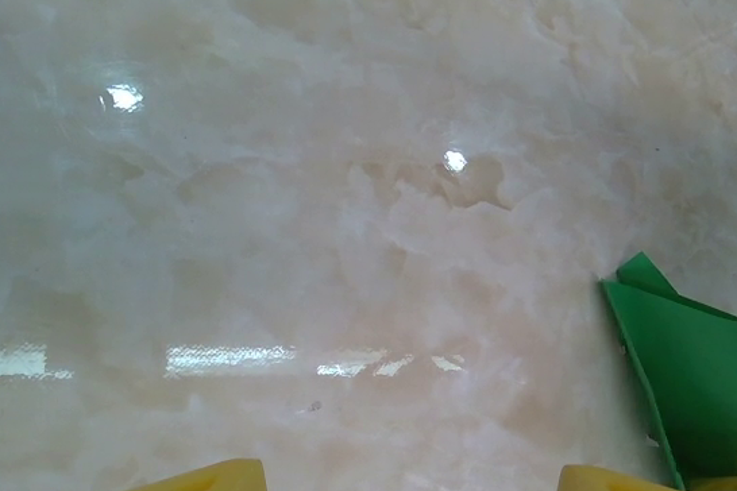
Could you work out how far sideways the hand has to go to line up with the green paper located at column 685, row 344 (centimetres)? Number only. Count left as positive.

-13.9

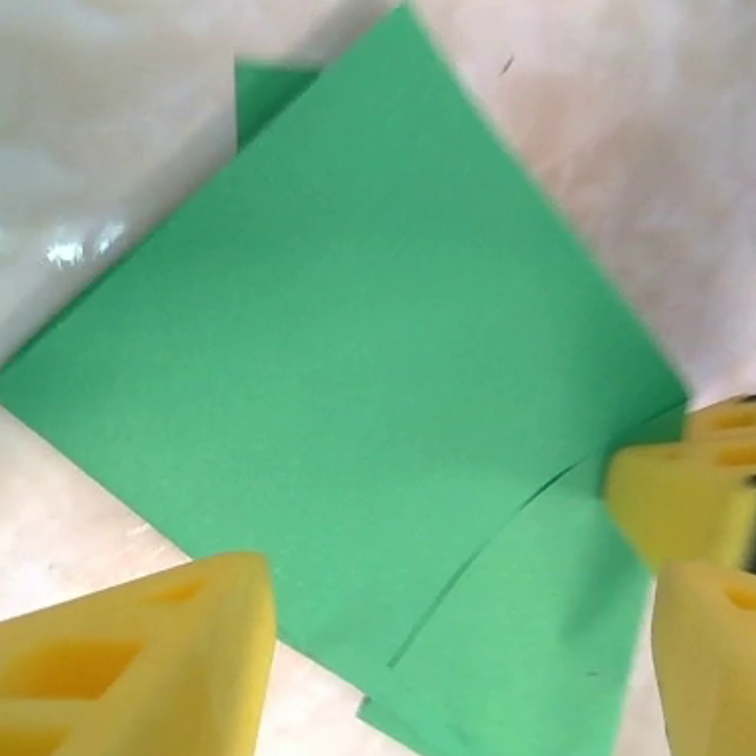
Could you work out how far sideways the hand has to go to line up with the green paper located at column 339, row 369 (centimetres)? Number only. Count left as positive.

2.4

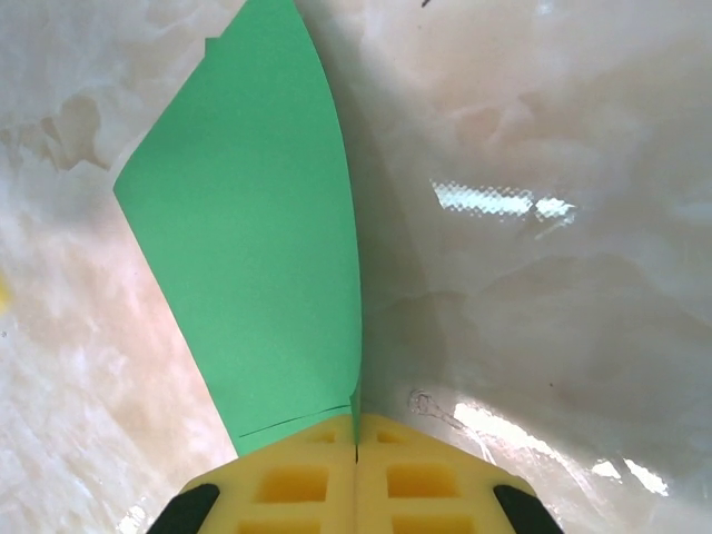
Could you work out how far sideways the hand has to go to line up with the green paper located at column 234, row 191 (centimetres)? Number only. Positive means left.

3.6

